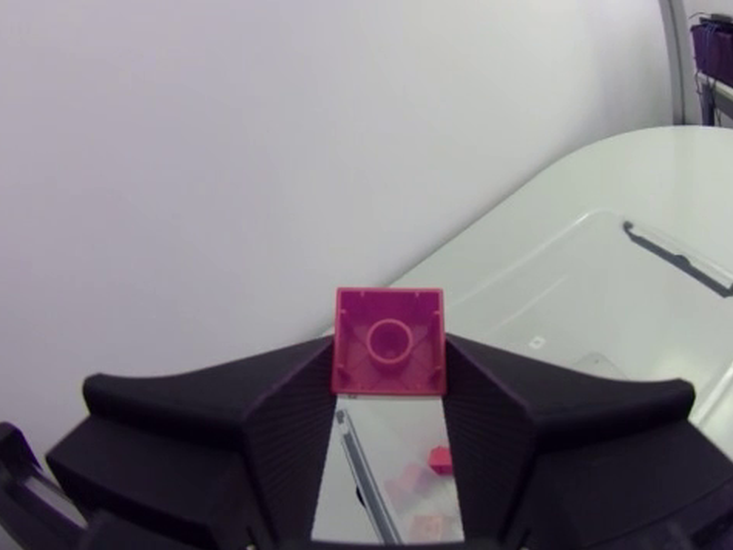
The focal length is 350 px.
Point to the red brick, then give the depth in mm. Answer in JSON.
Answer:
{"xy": [391, 340], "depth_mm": 100}

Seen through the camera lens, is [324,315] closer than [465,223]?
Yes

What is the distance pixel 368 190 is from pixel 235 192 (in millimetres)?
194

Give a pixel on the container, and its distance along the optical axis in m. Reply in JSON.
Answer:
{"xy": [681, 328], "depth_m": 0.287}

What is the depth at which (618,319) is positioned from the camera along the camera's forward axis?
34.8 centimetres

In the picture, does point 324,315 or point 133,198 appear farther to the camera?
point 324,315

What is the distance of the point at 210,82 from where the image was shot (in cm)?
34.6

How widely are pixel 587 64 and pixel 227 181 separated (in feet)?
2.73

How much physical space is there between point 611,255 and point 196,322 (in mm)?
615

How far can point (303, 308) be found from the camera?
545 millimetres

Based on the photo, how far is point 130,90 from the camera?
30.3 centimetres

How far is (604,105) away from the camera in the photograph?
27.41 inches

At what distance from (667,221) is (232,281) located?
2.225ft

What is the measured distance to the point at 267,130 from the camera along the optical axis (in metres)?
0.41

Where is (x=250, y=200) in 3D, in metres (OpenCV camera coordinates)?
(-0.154, -0.096, 0.436)

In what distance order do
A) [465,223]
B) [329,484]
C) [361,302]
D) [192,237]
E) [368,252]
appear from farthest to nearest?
1. [465,223]
2. [368,252]
3. [192,237]
4. [329,484]
5. [361,302]

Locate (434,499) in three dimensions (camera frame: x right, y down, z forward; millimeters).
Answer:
(65, 231, 300)

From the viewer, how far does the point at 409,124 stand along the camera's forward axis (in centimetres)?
49.1

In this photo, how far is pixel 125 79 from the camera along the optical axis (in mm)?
294
